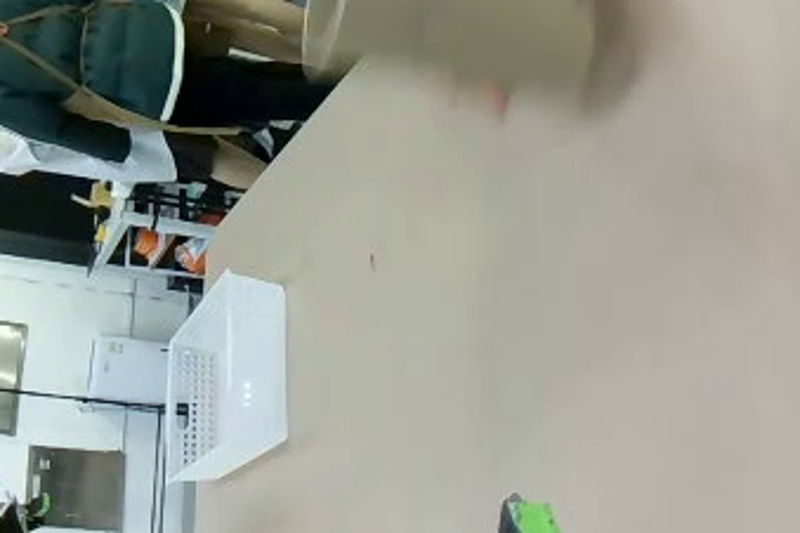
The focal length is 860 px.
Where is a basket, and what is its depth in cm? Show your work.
Position in the image: (230, 416)
Edge pixels: (227, 274), (227, 472)
Size in pixels = 472 − 274 = 198 px
True size ≈ 23.7 cm
Depth = focal length × true size / size in pixels = 860 × 23.7 / 198 = 102.9 cm
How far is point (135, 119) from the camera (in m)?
2.285
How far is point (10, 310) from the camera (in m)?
4.332
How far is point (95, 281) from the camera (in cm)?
453.5
